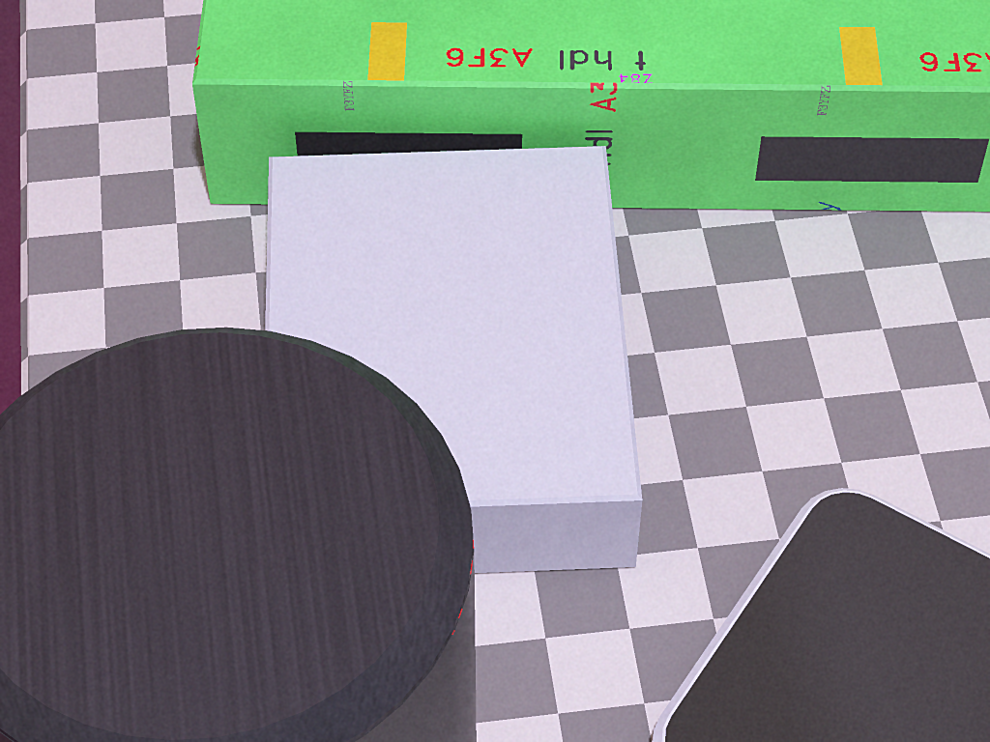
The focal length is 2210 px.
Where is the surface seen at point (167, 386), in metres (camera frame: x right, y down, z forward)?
(-0.041, 0.002, 0.277)

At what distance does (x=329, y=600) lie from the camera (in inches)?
10.17

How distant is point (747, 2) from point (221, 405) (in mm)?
202

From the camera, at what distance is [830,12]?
440 mm

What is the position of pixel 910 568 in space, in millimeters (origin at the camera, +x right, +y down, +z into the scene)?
(74, 35, 395)

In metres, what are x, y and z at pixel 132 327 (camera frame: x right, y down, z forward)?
(-0.072, -0.009, 0.438)

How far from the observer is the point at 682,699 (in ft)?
1.244

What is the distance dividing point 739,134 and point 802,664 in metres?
0.112

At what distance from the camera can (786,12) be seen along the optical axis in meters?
0.440

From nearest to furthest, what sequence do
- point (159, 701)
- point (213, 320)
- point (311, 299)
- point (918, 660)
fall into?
point (159, 701) < point (918, 660) < point (311, 299) < point (213, 320)

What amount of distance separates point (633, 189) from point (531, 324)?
0.183 feet

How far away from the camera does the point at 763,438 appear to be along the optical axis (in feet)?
1.385

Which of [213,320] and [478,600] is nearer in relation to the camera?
[478,600]

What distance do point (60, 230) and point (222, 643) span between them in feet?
0.707

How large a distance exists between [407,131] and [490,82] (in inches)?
0.84

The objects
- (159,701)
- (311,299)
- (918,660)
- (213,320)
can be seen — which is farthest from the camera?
(213,320)

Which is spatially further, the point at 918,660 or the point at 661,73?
the point at 661,73

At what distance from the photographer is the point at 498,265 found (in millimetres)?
417

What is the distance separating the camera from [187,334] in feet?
0.926

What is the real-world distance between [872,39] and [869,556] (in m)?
0.106

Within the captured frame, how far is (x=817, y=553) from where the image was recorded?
1.302 feet

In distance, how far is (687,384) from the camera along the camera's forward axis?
43.0cm

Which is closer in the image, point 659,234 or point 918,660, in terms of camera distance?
point 918,660
